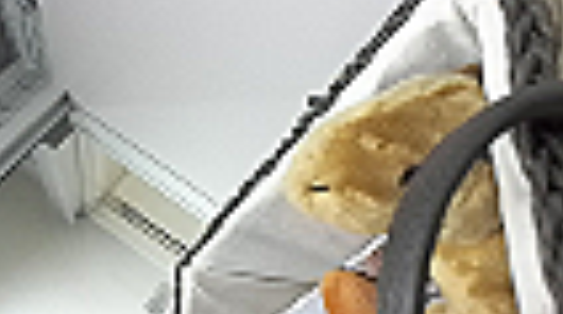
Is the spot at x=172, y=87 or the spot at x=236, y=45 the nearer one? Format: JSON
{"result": "spot at x=236, y=45"}
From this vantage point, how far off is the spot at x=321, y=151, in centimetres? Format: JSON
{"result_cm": 17.6}
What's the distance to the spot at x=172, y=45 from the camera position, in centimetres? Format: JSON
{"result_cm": 111.5}
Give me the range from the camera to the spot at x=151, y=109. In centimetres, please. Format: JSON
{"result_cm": 138.0}
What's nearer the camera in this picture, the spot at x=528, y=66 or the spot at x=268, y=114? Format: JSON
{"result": "spot at x=528, y=66"}
